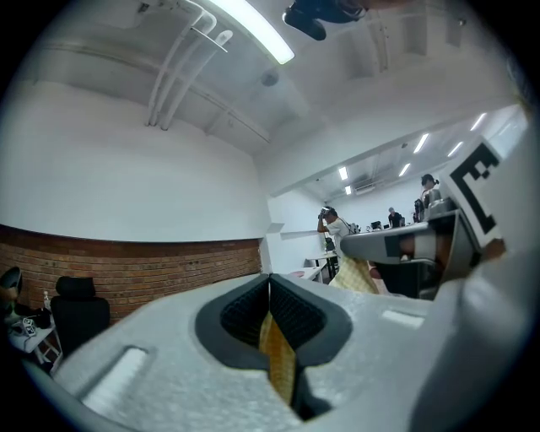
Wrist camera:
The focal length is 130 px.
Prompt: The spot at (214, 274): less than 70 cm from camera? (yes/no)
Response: No

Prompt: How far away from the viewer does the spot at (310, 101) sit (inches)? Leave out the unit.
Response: 63.2

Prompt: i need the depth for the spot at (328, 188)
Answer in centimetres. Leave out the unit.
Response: 507.3

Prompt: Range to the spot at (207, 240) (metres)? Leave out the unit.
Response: 1.329

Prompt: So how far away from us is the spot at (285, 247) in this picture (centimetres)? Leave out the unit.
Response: 267.5

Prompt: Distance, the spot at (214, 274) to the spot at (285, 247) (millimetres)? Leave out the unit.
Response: 1637

